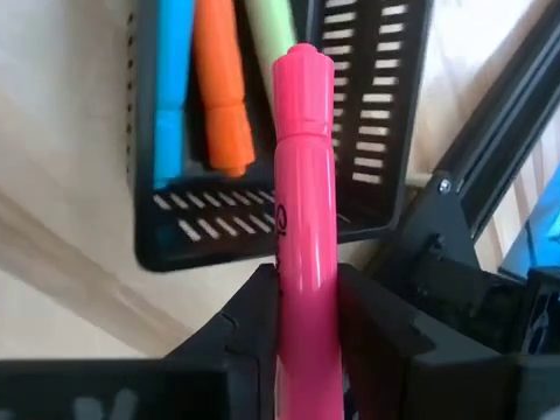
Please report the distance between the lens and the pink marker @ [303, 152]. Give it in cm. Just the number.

9.7

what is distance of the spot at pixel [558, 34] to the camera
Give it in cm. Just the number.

32.2

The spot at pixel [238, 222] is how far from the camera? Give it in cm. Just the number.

13.8

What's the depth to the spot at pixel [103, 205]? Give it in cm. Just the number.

14.2

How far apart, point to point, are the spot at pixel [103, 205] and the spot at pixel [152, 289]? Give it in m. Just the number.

0.043

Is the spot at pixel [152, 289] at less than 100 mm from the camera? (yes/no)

no

